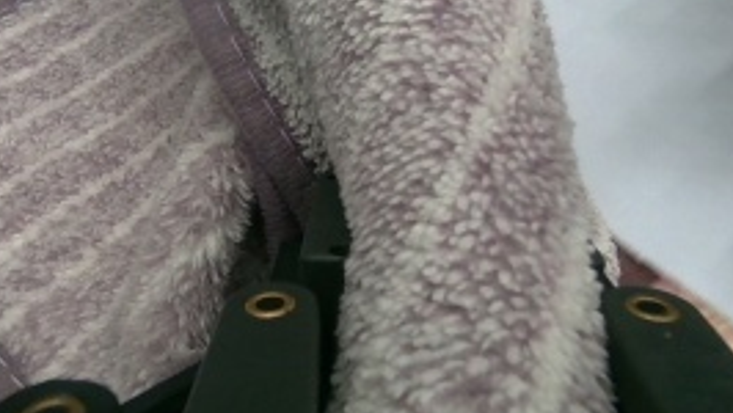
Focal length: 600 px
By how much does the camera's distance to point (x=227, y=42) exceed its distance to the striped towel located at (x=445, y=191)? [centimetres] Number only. 3.0
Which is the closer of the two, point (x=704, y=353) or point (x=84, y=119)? point (x=704, y=353)
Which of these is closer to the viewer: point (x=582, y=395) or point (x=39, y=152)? point (x=582, y=395)
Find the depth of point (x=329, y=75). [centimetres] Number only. 8.6
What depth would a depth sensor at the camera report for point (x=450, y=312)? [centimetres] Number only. 6.5
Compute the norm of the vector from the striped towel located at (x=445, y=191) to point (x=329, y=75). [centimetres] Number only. 2.7
